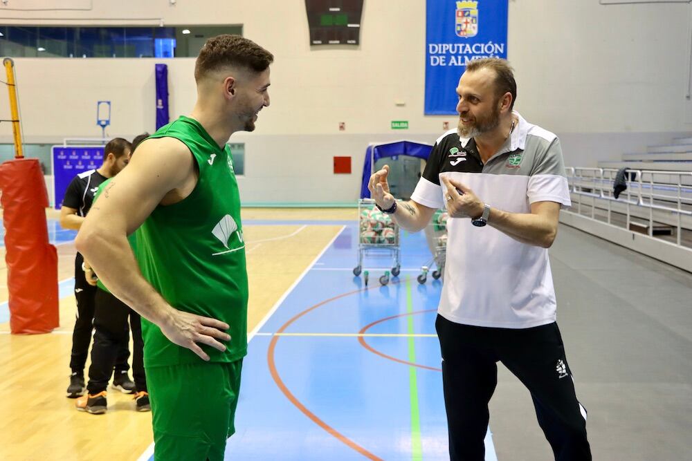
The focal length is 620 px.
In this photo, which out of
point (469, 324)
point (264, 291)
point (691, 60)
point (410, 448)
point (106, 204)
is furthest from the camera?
point (691, 60)

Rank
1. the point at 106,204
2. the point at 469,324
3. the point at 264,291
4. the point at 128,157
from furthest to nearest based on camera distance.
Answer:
the point at 264,291 > the point at 128,157 > the point at 469,324 > the point at 106,204

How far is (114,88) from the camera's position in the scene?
2152 cm

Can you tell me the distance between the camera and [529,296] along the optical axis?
240cm

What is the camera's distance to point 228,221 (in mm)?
1942

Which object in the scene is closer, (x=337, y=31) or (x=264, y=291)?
(x=264, y=291)

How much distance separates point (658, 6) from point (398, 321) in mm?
18135

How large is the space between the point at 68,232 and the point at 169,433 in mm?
14490

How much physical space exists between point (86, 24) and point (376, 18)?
10.0 meters

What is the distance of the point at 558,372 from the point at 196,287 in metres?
1.41

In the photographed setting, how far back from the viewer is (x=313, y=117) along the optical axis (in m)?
21.2

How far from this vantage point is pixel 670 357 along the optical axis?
5.22 m

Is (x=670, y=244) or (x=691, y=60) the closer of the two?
(x=670, y=244)

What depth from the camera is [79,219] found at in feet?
15.2

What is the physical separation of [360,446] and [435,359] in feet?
6.12

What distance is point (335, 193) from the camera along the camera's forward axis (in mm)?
21797

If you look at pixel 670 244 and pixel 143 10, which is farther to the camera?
pixel 143 10

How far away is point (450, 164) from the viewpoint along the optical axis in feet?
8.38

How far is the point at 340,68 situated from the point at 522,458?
18.8 metres

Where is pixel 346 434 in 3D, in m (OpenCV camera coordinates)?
(0.00, 1.29, 3.89)

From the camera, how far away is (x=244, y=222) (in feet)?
55.9

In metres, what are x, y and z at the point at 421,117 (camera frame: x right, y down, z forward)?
(2.57, -3.85, 20.95)

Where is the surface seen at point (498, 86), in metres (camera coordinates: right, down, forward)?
(0.59, -0.56, 2.40)
